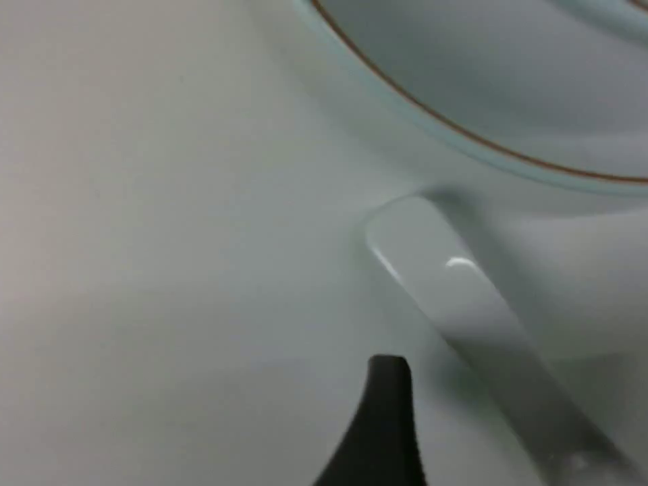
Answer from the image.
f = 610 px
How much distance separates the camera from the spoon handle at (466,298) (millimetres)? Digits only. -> 143
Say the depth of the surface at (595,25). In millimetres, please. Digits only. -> 137
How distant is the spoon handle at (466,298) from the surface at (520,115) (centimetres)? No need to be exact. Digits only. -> 4
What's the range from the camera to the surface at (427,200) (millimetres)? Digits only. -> 140
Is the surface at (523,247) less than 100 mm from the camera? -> no
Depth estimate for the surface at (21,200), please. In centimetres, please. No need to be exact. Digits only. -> 13
